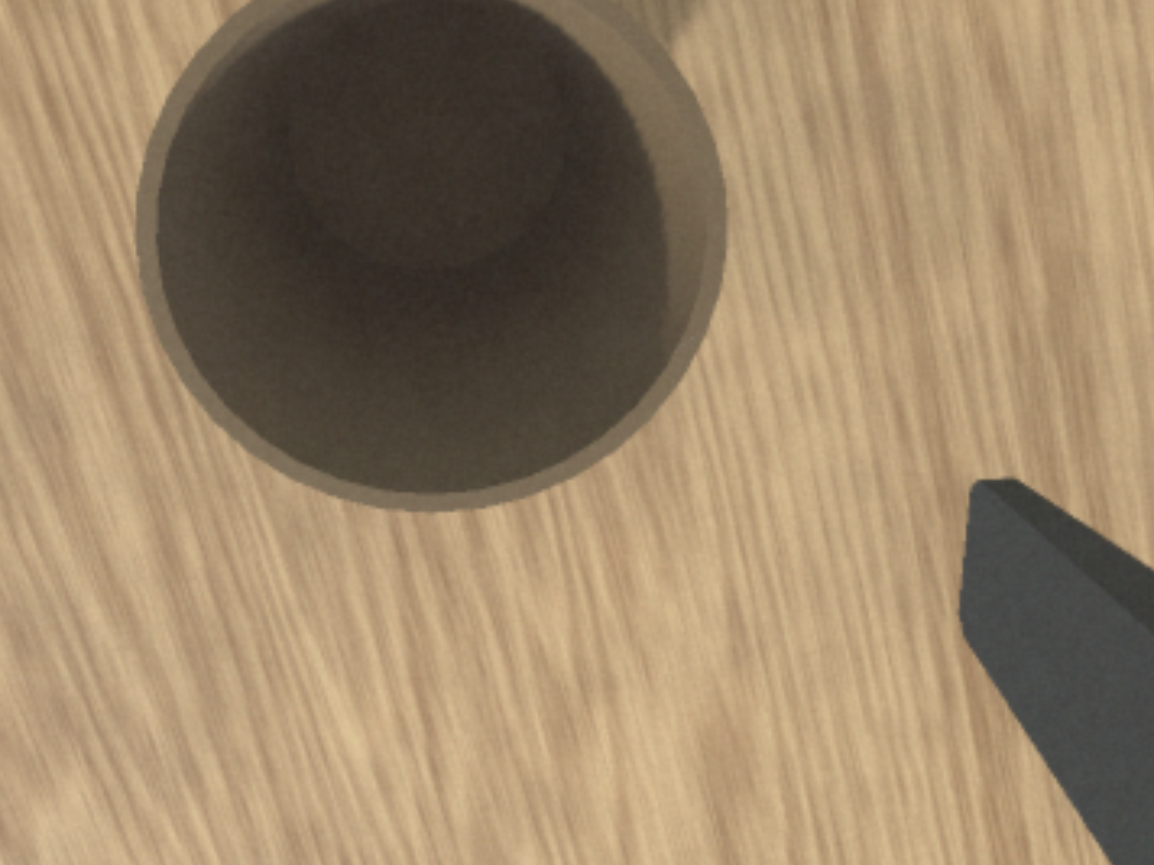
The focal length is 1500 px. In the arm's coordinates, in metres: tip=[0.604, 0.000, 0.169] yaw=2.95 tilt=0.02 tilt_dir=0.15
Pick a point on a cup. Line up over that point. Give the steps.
Cup: at (432, 225)
Where the gripper would land: (404, 128)
Error right in the picture ~ 0.006 m
Error up in the picture ~ -0.019 m
Picture right, in the arm's axes = (cos(yaw), sin(yaw)) = (cos(2.95), sin(2.95)) = (-0.982, 0.190)
Picture up, in the arm's axes = (-sin(yaw), cos(yaw)) = (-0.190, -0.982)
Move = error right * picture right + error up * picture up = 0.006 * (-0.982, 0.190) + (-0.019) * (-0.190, -0.982) = (-0.002, 0.020) m
Target = tip + move = (0.604, 0.000) + (-0.002, 0.020) = (0.602, 0.020) m
Length of the move = sqrt((-0.002)**2 + 0.020**2) = 0.02010 m
Already lined up (within 0.02 m)? 0.02010 >= 0.02, so no
